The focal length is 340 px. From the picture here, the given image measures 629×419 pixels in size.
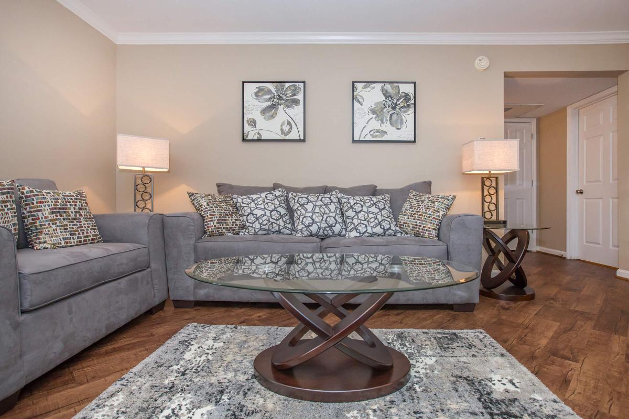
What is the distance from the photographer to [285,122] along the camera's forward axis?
3.36m

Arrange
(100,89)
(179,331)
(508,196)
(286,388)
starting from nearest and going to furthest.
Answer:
(286,388) → (179,331) → (100,89) → (508,196)

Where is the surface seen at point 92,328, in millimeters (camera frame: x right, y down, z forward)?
(-1028, 550, 1576)

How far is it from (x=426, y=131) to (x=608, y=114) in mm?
2485

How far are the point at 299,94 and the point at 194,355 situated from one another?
258 cm

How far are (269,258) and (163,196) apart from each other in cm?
218

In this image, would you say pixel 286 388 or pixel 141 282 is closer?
pixel 286 388

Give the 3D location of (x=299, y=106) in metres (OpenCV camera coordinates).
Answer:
(-0.15, -1.02, 3.36)

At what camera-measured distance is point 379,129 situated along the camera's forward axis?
335cm

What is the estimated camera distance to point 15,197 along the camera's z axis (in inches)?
72.6

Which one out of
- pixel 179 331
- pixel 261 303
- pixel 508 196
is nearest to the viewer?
pixel 179 331

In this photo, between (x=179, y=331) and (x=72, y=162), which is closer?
(x=179, y=331)

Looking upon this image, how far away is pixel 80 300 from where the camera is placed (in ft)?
5.00

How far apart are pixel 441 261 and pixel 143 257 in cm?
170

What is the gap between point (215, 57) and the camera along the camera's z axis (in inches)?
133

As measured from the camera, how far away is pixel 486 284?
108 inches

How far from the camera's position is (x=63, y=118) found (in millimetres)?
2713

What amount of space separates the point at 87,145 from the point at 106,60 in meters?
0.89

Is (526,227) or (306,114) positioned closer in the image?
(526,227)

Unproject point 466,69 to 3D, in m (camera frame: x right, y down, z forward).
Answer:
(1.50, -1.38, 3.36)

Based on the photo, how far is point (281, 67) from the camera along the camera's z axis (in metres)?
3.38

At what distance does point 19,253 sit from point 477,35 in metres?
3.91

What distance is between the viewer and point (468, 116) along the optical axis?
3363 millimetres
